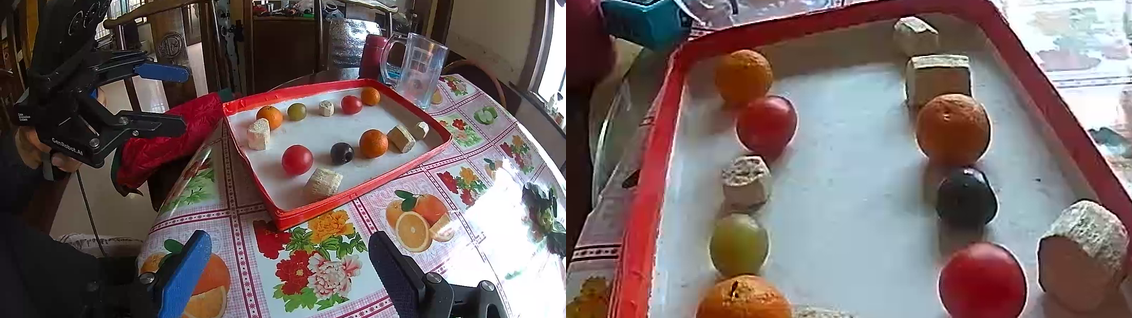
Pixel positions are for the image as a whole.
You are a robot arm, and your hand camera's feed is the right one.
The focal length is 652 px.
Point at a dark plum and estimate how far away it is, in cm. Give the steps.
Pixel: (965, 198)
Endpoints: (962, 233), (970, 169)
Apparent span = √((970 - 962)² + (233 - 169)²) = 64 px
Real span ≈ 2.7 cm
Depth = focal length · real span / apparent span = 652 · 2.7 / 64 = 27.5 cm
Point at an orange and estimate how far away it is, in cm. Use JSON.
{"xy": [952, 127], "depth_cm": 30.1}
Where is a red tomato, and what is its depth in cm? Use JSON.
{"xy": [766, 127], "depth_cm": 33.4}
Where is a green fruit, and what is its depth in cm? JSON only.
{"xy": [738, 244], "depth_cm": 26.8}
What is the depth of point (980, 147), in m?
0.31
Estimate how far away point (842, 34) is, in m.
0.42
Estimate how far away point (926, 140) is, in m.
0.31
